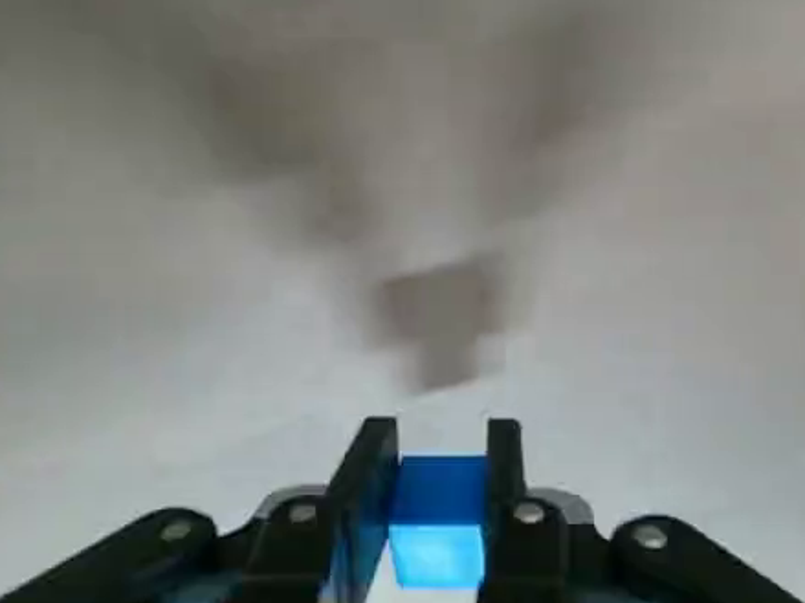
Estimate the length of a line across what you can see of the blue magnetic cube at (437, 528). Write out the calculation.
Real span ≈ 2.5 cm
Opposite edges: (437, 457), (437, 589)
Span in pixels = 589 - 457 = 132 px
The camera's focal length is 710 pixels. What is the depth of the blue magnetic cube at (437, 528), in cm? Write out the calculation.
Depth = focal length * real span / span in pixels = 710 * 2.5 / 132 = 13.4 cm
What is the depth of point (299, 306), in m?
0.157
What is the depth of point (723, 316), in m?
0.169
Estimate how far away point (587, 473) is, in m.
0.190
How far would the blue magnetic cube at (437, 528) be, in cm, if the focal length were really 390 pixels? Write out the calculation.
Depth = focal length * real span / span in pixels = 390 * 2.5 / 132 = 7.4 cm
